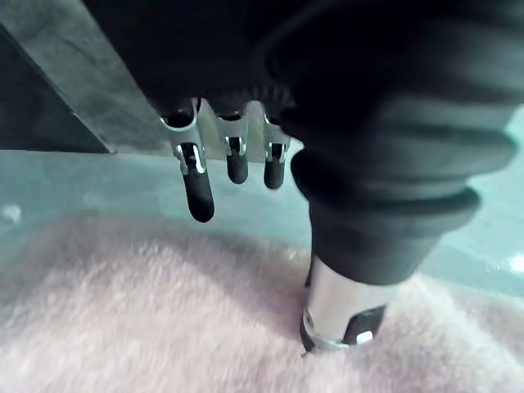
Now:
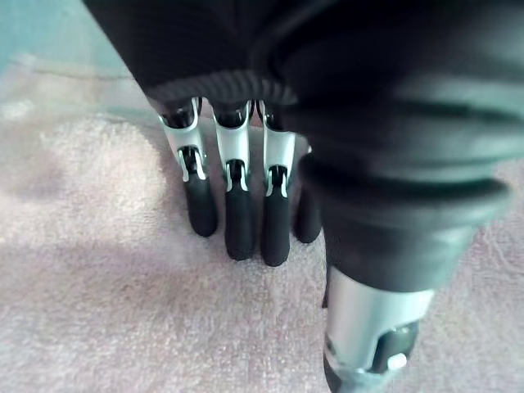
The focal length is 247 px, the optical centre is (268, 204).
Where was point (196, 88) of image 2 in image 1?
on the gripper
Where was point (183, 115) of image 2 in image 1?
on the gripper
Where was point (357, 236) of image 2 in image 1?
on the gripper
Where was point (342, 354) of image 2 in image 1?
on the gripper
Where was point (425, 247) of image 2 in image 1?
on the gripper
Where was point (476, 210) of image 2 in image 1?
on the gripper
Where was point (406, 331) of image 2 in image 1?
on the gripper
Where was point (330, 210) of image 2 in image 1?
on the gripper
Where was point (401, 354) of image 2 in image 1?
on the gripper
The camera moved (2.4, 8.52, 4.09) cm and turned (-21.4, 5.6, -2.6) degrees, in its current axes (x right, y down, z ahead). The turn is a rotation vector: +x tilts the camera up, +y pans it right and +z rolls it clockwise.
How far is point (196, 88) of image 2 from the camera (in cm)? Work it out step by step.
Match in image 1: it moves with the camera, so can't triangulate
Depth by eye ≈ 7.6 cm
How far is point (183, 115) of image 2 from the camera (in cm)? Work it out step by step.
Match in image 1: it moves with the camera, so can't triangulate
Depth by eye ≈ 11.4 cm
